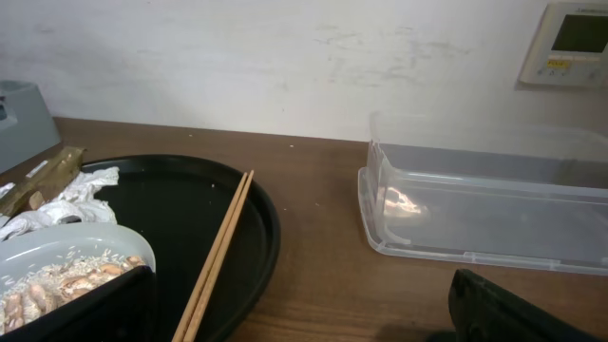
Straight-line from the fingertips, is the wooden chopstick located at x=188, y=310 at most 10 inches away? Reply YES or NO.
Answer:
YES.
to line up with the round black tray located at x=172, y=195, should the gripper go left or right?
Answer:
Left.
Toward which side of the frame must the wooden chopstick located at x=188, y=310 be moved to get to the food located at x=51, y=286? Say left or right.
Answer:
Left.
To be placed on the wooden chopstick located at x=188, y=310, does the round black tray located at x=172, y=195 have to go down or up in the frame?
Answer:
Down.
